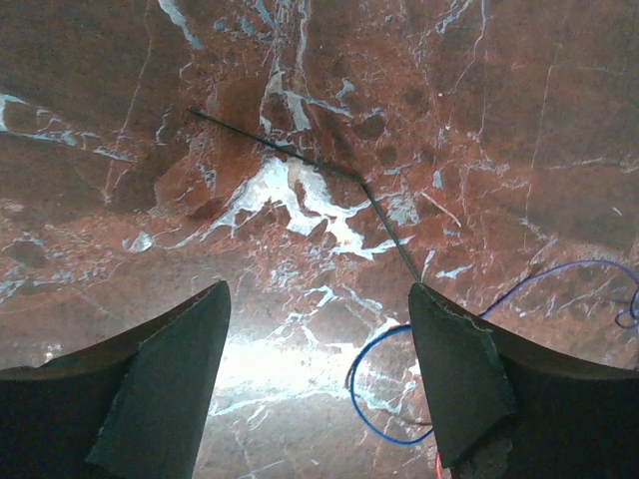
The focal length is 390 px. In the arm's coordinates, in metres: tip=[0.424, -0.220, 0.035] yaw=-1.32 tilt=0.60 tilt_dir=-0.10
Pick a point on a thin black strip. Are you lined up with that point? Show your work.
Thin black strip: at (299, 155)
Spot straight below the gripper: (287, 252)
Gap right in the image ≈ 0.006 m
Gap up in the image ≈ 0.045 m
Image right, in the arm's axes = (cos(yaw), sin(yaw)) = (cos(-1.32), sin(-1.32)) = (0.248, -0.969)
Image up, in the arm's axes = (-sin(yaw), cos(yaw)) = (0.969, 0.248)
Move = gap right · image right + gap up · image up = 0.006 · (0.248, -0.969) + 0.045 · (0.969, 0.248) = (0.045, 0.005) m
Goal = tip + move = (0.424, -0.220) + (0.045, 0.005) = (0.469, -0.215) m
Distance to move = √(0.045² + 0.005²) = 0.045 m
Lined up (within 0.02 m)? 0.045 ≥ 0.02, so no
